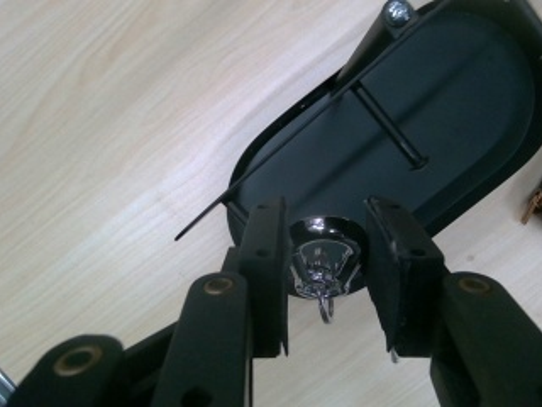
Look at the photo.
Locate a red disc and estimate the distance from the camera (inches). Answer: I can't tell, because I don't see any red disc.
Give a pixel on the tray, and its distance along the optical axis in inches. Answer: (459, 94), 12.0 inches
